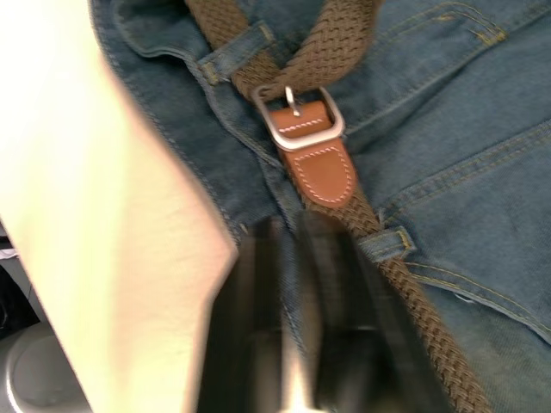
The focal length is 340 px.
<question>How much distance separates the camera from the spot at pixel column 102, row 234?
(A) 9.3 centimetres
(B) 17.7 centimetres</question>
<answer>(B) 17.7 centimetres</answer>
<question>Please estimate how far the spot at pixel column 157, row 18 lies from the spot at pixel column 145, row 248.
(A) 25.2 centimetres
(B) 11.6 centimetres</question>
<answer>(B) 11.6 centimetres</answer>
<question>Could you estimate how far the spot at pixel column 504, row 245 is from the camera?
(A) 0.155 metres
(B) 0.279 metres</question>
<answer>(A) 0.155 metres</answer>
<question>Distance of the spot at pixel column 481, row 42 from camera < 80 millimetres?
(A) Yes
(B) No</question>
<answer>(B) No</answer>
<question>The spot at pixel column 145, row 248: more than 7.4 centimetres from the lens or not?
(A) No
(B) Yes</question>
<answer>(B) Yes</answer>
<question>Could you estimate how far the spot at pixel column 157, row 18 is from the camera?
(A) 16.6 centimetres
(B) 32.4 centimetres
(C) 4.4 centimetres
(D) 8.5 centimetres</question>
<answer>(A) 16.6 centimetres</answer>
